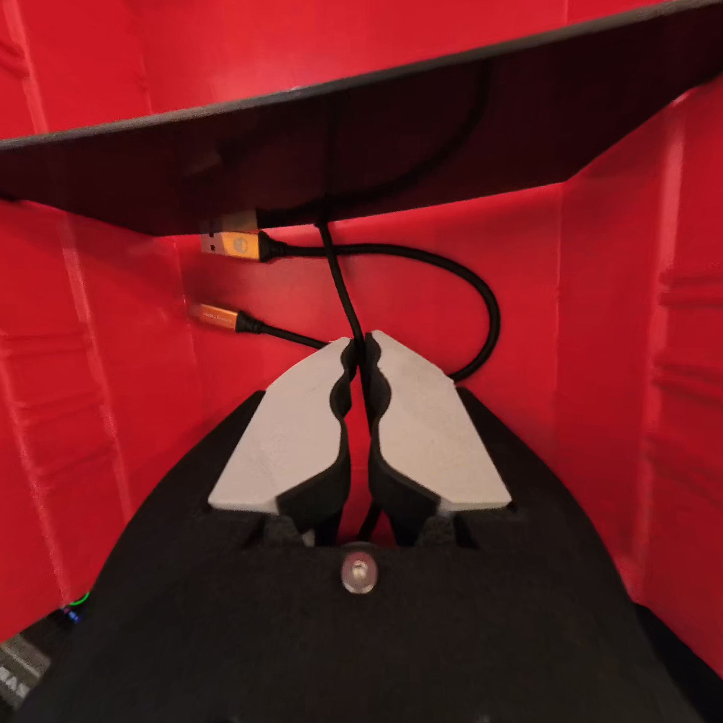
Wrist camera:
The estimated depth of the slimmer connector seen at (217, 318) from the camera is 16 centimeters.
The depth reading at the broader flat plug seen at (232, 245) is 15 centimeters.
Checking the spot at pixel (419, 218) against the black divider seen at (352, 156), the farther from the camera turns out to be the spot at pixel (419, 218).
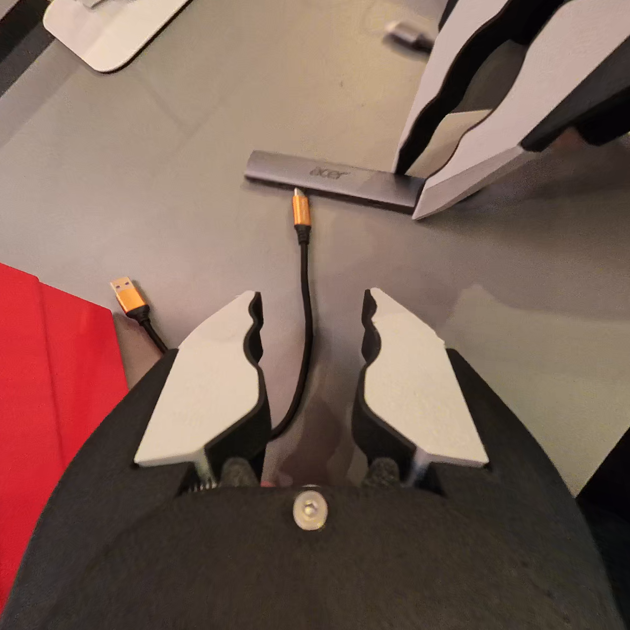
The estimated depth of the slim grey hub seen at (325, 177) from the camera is 19 centimeters.
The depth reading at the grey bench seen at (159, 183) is 22 centimeters.
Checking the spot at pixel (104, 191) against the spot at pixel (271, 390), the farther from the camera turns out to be the spot at pixel (104, 191).
